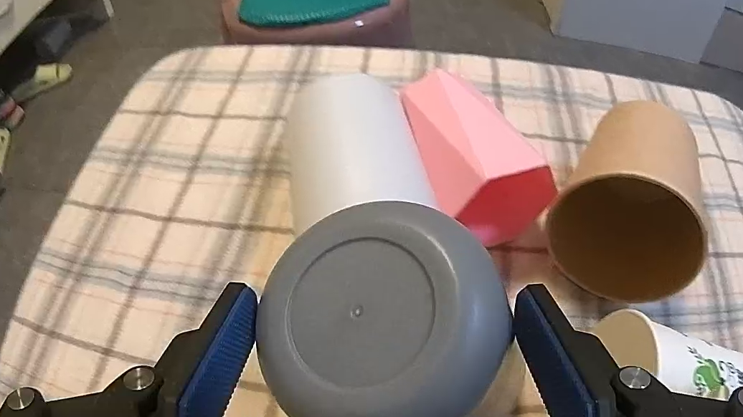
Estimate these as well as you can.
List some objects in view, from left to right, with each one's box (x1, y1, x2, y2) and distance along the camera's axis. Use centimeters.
white cylinder: [284, 74, 437, 234], 20.4 cm
pink plastic vase: [400, 70, 557, 247], 20.1 cm
brown cardboard cup: [546, 100, 707, 302], 24.8 cm

